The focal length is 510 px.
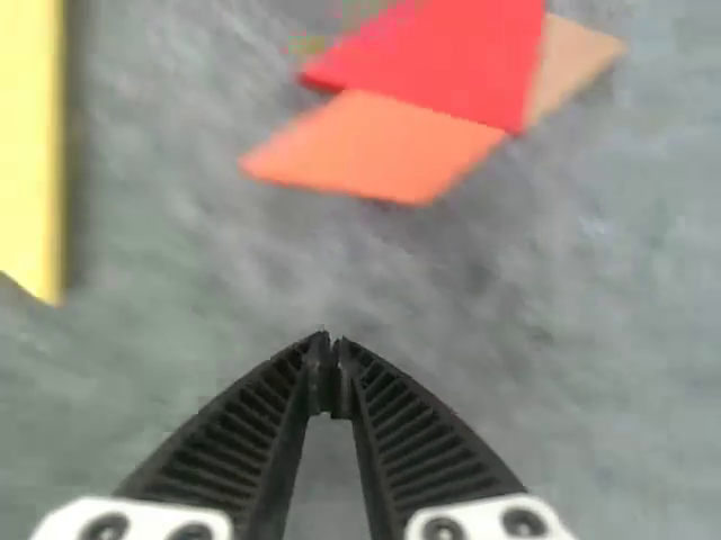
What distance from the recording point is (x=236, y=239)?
5.00 inches

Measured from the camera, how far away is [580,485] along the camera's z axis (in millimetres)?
182

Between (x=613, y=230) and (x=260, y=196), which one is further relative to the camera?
(x=613, y=230)

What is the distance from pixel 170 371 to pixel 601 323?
143mm

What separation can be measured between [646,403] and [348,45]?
0.547 feet

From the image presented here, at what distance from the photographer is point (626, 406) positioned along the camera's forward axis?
0.189 m

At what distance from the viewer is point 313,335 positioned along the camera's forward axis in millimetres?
131

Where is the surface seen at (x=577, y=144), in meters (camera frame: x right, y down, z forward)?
(0.074, -0.040, 0.171)

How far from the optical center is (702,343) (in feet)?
0.673

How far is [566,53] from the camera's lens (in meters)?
0.164

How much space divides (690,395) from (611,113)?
117 mm

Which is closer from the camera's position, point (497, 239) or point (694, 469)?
point (497, 239)

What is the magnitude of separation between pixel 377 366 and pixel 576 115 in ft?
0.371

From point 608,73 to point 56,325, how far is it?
0.597 ft

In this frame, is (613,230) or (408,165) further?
(613,230)

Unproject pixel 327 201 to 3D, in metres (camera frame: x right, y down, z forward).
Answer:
(-0.007, -0.017, 0.136)

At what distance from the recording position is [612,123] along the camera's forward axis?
177 mm

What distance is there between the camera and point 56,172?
0.361 ft

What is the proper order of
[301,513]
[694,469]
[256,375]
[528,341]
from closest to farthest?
[256,375], [301,513], [528,341], [694,469]

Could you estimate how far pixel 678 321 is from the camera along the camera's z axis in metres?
0.198

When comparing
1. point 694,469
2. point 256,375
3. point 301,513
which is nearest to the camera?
point 256,375

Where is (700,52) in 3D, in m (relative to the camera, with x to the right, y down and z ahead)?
(0.131, -0.081, 0.194)

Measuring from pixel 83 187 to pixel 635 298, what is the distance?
0.593ft
